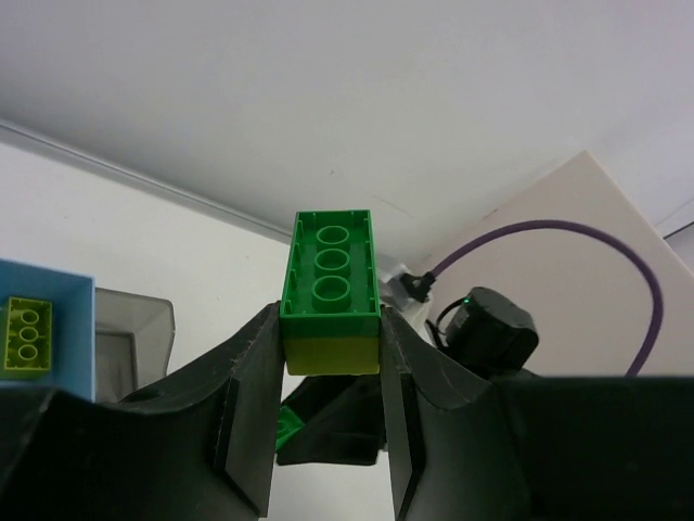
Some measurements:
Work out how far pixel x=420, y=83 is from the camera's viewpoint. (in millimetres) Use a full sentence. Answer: In this image, the depth of pixel x=420, y=83 is roughly 668mm.
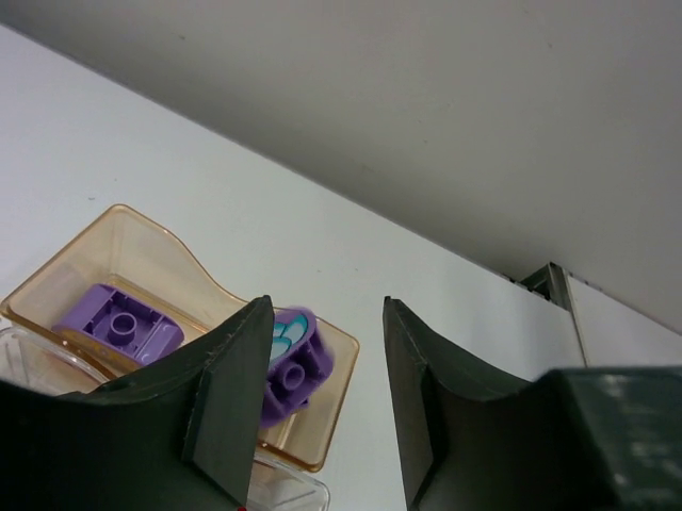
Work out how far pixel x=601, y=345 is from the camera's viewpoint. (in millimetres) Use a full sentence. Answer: In this image, the depth of pixel x=601, y=345 is roughly 491mm.
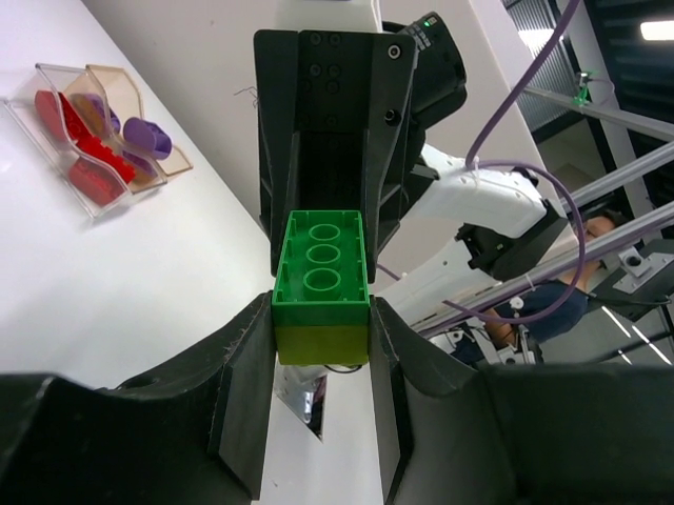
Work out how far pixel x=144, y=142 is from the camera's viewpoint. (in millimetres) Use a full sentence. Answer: In this image, the depth of pixel x=144, y=142 is roughly 544mm.
